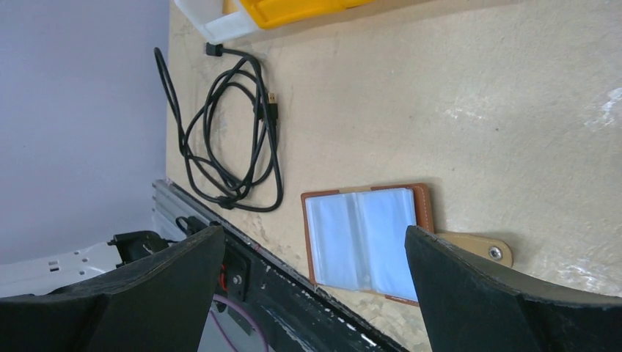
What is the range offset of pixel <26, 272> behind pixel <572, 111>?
15.3 cm

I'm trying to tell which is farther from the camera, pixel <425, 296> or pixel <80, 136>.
Pixel <80, 136>

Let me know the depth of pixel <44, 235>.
59.7 cm

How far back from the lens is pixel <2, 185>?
53.8 cm

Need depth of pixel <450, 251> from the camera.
10.7 cm

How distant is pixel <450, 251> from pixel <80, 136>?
69.8 cm

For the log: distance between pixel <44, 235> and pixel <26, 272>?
32.4 cm

